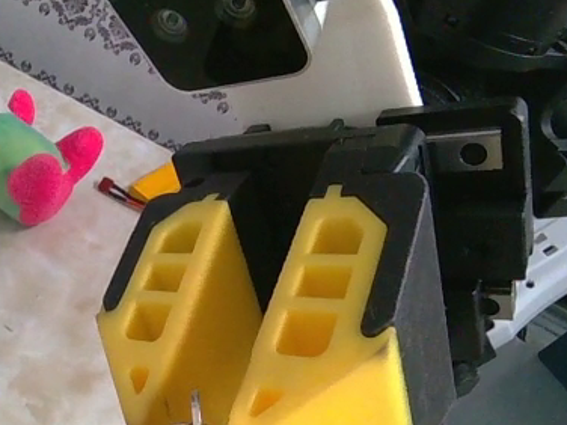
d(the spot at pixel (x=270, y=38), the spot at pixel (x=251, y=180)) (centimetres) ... 3.9
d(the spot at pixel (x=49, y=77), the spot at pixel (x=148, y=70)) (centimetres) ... 13.0
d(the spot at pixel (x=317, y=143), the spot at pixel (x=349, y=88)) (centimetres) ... 2.0
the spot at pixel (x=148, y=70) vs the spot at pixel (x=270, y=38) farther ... spot at pixel (x=148, y=70)
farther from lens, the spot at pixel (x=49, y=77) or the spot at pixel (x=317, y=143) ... spot at pixel (x=49, y=77)
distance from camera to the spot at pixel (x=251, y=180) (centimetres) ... 16.0
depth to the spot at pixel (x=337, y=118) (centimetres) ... 16.9
